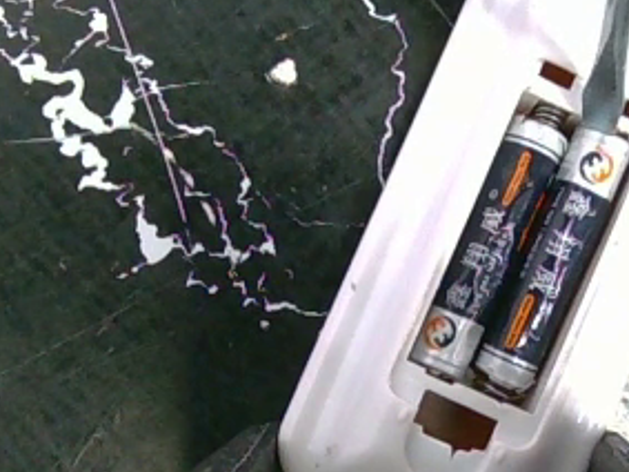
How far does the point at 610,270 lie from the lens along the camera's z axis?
0.129m

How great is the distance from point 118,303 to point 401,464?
0.058 metres

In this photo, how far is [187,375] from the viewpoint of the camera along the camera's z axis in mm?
154

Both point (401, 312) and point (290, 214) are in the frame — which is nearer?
point (401, 312)

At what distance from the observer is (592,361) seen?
5.08 inches

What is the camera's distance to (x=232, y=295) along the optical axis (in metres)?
0.155

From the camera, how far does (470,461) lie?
5.06 inches

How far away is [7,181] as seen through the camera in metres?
0.158

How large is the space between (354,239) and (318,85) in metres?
0.027

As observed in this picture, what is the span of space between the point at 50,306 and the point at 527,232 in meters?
0.082

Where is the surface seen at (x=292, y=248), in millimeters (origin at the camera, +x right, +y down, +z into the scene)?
(-4, 2, 155)

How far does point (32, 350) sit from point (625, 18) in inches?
4.33

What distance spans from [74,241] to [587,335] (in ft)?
0.289

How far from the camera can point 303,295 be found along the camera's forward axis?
154 millimetres

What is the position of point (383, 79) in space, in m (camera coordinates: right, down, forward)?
(0.012, -0.027, 0.156)

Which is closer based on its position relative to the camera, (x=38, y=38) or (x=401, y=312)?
(x=401, y=312)

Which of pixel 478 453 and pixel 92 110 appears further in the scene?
pixel 92 110

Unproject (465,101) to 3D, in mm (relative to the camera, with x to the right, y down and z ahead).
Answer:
(23, -21, 135)

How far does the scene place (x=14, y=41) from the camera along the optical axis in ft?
0.523

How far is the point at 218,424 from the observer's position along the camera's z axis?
0.503ft

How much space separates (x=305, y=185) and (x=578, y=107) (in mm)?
49
